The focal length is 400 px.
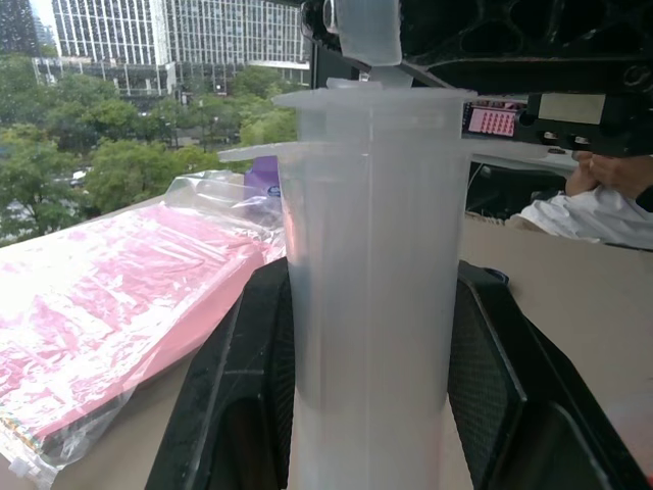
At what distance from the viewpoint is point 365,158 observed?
6.9cm

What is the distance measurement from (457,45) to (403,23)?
0.41 inches

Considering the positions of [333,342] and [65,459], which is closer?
[333,342]

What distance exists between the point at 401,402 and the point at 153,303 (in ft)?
0.944

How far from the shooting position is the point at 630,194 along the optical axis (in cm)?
87.2

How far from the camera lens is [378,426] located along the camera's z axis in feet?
0.274

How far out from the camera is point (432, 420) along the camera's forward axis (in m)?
0.088

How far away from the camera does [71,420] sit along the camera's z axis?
22.9 cm

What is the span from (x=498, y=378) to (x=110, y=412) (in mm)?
260

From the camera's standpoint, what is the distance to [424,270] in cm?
7.5

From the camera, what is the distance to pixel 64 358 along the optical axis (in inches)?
10.53

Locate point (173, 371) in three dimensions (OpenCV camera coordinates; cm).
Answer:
(-11.4, 9.3, 29.7)

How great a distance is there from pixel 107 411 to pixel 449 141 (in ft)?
0.865

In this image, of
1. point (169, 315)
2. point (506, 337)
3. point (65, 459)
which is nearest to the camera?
point (506, 337)

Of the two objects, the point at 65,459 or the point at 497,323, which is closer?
the point at 497,323

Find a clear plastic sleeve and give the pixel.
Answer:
(123, 296)

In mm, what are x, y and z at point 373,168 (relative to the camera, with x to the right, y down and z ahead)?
(8, -13, 69)

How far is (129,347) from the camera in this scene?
0.926 feet
